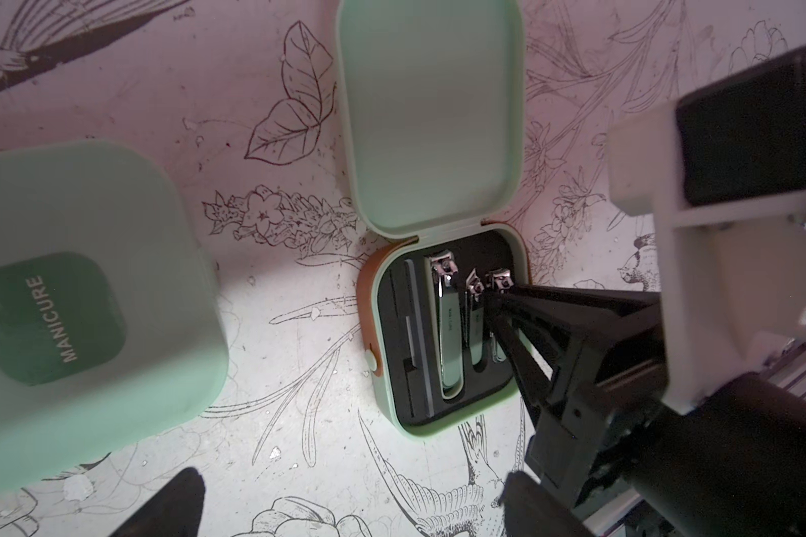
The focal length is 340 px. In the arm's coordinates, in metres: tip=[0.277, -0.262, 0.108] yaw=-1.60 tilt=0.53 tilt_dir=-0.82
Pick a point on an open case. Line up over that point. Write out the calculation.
Open case: at (381, 337)
Where the gripper would land: (287, 379)
Gap right in the picture ≈ 0.048 m
Gap up in the picture ≈ 0.020 m
Picture right, in the arm's axes = (cos(yaw), sin(yaw)) = (cos(-1.60), sin(-1.60)) = (-0.029, -1.000)
Picture up, in the arm's axes = (-sin(yaw), cos(yaw)) = (1.000, -0.029)
Move = gap right × picture right + gap up × picture up = 0.048 × (-0.029, -1.000) + 0.020 × (1.000, -0.029) = (0.019, -0.049) m
Target = tip + move = (0.277, -0.262) + (0.019, -0.049) = (0.296, -0.311) m
Length of the move = √(0.019² + (-0.049)²) = 0.053 m
Lined up already (within 0.02 m)? 0.053 ≥ 0.02, so no
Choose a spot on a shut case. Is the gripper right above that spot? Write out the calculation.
Shut case: at (45, 314)
Where the gripper would land: (287, 379)
Gap right in the picture ≈ -0.089 m
Gap up in the picture ≈ 0.042 m
Picture right, in the arm's axes = (cos(yaw), sin(yaw)) = (cos(-1.60), sin(-1.60)) = (-0.029, -1.000)
Picture up, in the arm's axes = (-sin(yaw), cos(yaw)) = (1.000, -0.029)
Move = gap right × picture right + gap up × picture up = -0.089 × (-0.029, -1.000) + 0.042 × (1.000, -0.029) = (0.045, 0.088) m
Target = tip + move = (0.277, -0.262) + (0.045, 0.088) = (0.322, -0.174) m
Length of the move = √(0.045² + 0.088²) = 0.099 m
Lined up (within 0.02 m)? 0.099 ≥ 0.02, so no
